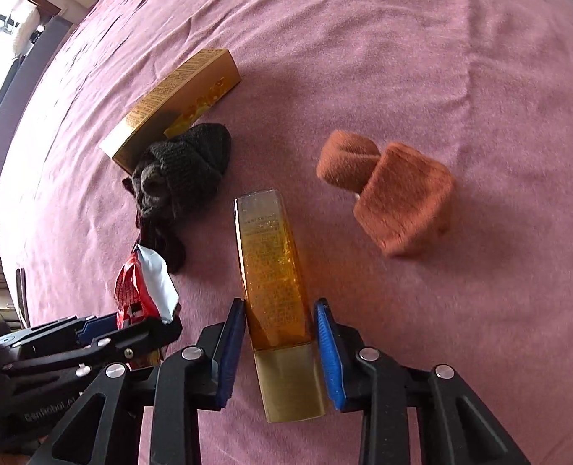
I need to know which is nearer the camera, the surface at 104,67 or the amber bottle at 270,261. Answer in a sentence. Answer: Checking the surface at 104,67 against the amber bottle at 270,261, the one with less depth is the amber bottle at 270,261.
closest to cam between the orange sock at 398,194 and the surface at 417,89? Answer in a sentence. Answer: In this photo, of the orange sock at 398,194 and the surface at 417,89, the one closer to the camera is the orange sock at 398,194.
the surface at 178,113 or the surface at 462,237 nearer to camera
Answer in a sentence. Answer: Looking at the surface at 178,113 and the surface at 462,237, what sits nearer the lens is the surface at 462,237.
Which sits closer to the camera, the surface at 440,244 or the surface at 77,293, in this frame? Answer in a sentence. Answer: The nearer to the camera, of the surface at 440,244 and the surface at 77,293, is the surface at 440,244.
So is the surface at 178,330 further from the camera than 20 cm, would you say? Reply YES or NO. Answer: NO
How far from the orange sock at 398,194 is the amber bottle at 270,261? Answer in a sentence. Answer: As the crow flies, the amber bottle at 270,261 to the orange sock at 398,194 is 6.8 cm.
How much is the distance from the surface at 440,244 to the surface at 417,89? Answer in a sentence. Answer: The surface at 440,244 and the surface at 417,89 sit about 10.8 cm from each other.
